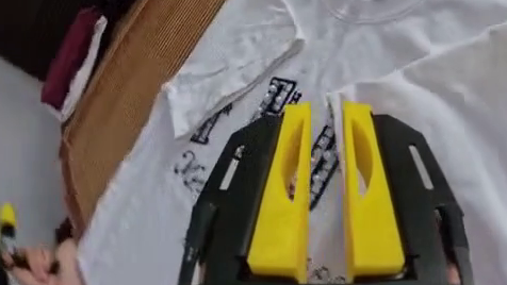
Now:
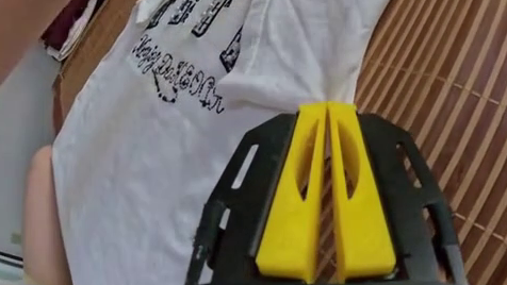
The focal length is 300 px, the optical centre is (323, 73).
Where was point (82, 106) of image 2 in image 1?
[112, 218]
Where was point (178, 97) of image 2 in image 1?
out of view
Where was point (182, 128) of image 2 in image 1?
out of view
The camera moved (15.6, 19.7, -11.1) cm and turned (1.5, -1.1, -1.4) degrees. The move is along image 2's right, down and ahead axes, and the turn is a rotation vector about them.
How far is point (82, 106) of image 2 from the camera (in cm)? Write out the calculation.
In image 1: (112, 218)
Lens distortion: too large to triangulate
Depth ≈ 55.1 cm
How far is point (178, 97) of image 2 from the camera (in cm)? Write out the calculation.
In image 1: out of view, so can't triangulate
Depth ≈ 35.4 cm
